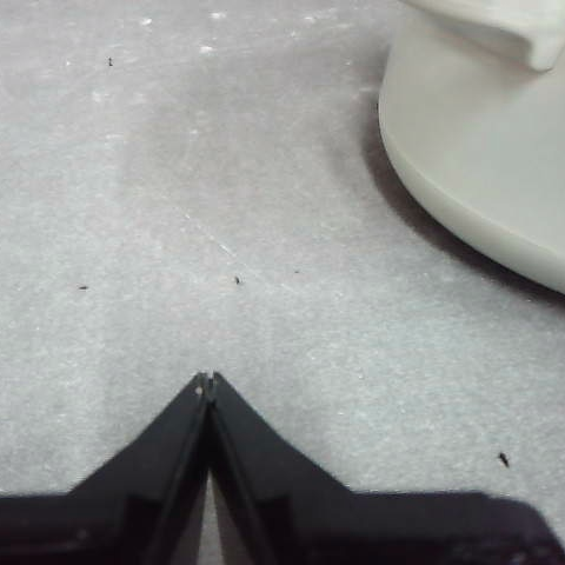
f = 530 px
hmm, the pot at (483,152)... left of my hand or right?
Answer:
Right, that's it.
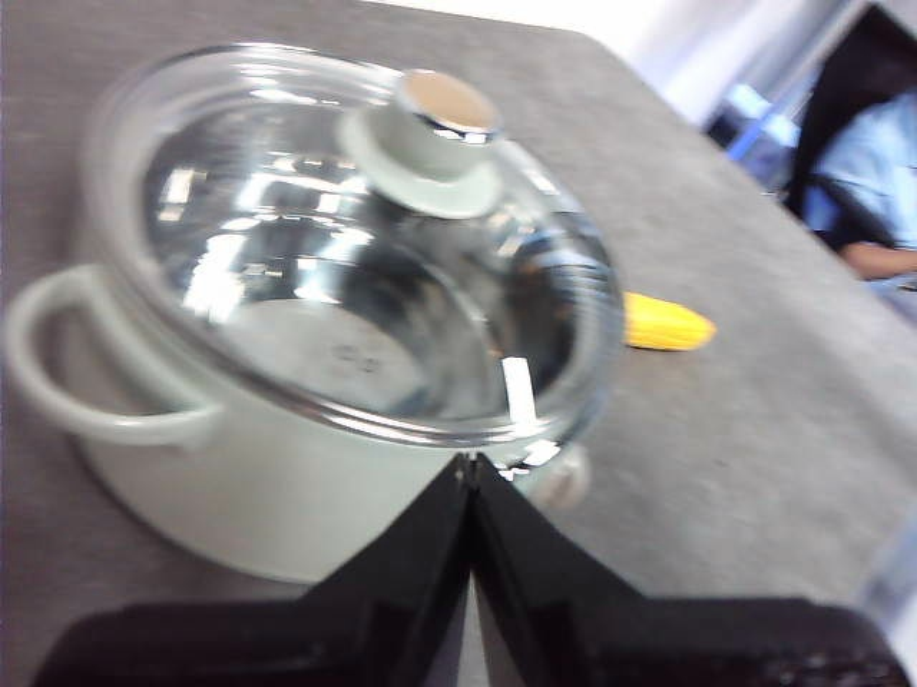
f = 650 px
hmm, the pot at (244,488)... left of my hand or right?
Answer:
Left, that's it.
